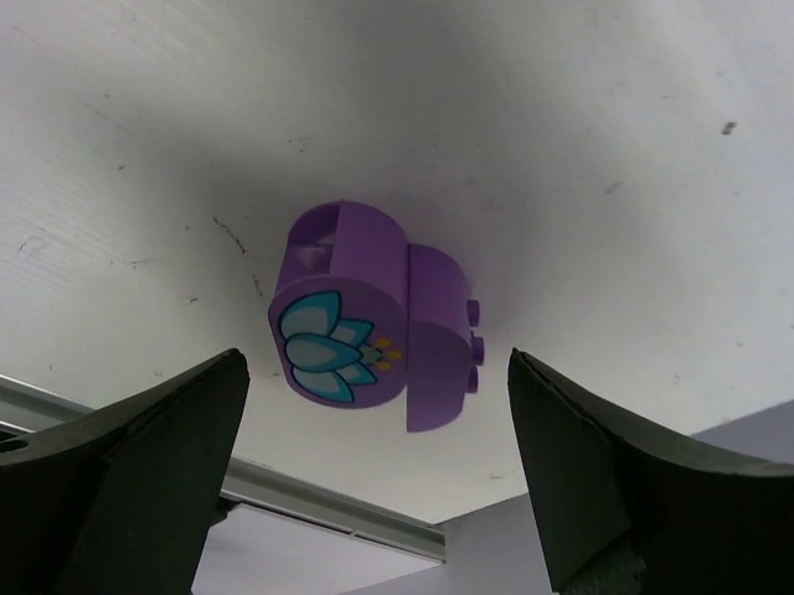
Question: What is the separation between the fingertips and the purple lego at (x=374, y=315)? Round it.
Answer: Right now, the purple lego at (x=374, y=315) is 1 in from the gripper tips.

